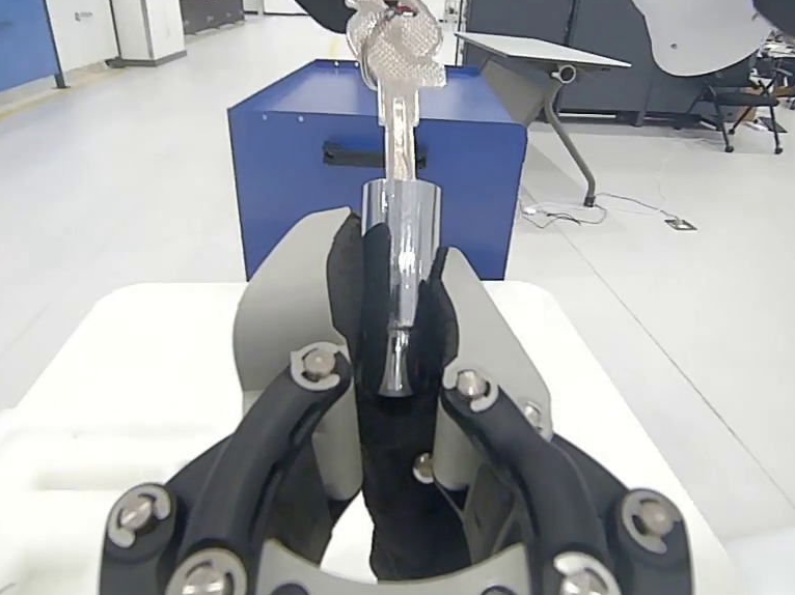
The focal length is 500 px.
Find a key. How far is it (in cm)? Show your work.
Location: (392, 33)
Endpoints: (365, 81), (445, 74)
Size in the image = √((445 - 365)² + (81 - 74)²) = 80 px
Real size ≈ 2.2 cm
Depth = focal length × real size / size in the image = 500 × 2.2 / 80 = 13.8 cm
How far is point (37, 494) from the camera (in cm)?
34.7
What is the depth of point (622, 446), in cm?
45.4
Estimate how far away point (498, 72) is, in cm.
296.2
